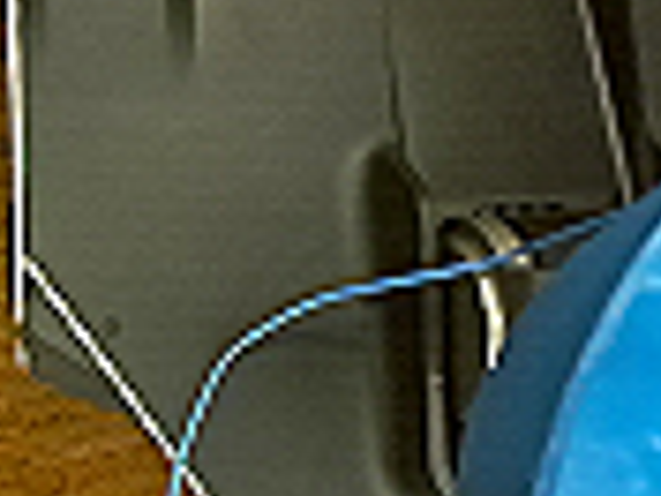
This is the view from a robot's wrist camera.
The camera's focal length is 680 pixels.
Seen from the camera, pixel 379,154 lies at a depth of 424 mm.
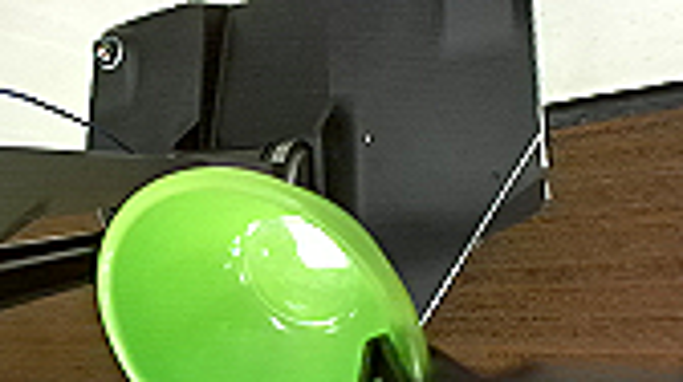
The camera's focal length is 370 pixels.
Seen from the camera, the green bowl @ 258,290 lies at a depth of 170 mm.
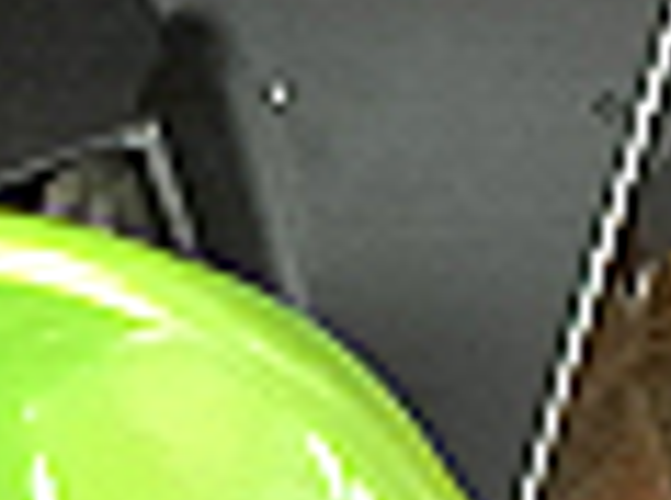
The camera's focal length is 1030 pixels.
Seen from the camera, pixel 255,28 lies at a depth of 477 mm.
